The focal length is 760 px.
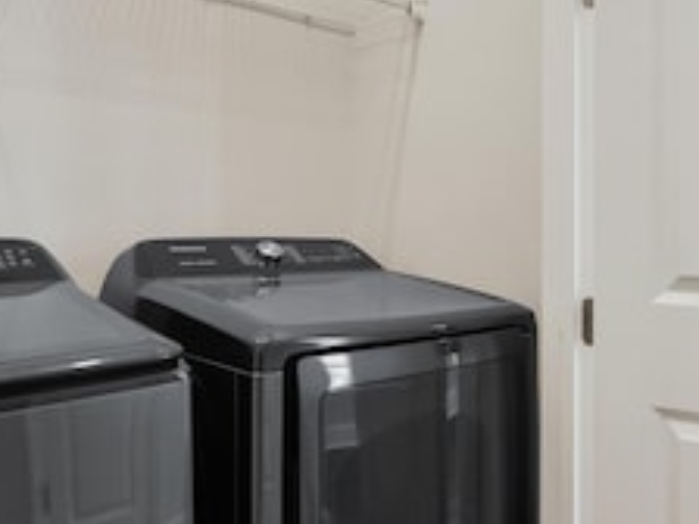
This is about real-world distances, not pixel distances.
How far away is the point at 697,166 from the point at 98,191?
4.19 ft

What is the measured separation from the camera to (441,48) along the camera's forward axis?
1.93m

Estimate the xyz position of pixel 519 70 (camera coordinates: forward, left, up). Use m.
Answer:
(1.74, -0.41, 0.46)

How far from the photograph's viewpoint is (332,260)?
6.35 ft

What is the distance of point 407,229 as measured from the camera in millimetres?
2055

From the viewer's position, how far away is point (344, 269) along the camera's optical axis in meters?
1.93

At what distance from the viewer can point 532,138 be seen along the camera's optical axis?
5.60 feet

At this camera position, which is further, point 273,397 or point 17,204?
point 17,204

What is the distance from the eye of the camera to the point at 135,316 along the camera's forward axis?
61.5 inches

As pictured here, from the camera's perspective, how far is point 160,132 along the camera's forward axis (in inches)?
73.4

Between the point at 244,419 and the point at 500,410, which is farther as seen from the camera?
the point at 500,410

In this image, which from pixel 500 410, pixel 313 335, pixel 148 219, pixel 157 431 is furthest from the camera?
pixel 148 219

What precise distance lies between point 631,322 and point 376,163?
100 cm

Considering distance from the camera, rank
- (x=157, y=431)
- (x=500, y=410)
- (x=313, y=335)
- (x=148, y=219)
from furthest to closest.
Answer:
(x=148, y=219) → (x=500, y=410) → (x=313, y=335) → (x=157, y=431)

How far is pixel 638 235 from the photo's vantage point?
131cm

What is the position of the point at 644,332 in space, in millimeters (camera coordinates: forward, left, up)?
(1308, -527, -121)

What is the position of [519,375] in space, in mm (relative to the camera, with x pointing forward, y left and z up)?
(1494, -344, -220)

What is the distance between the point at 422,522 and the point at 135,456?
558mm

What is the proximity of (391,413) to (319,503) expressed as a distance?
0.19 meters

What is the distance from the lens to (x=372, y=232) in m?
2.16

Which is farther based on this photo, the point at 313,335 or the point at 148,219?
the point at 148,219

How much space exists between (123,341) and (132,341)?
0.04 ft

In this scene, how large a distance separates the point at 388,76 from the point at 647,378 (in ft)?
3.74
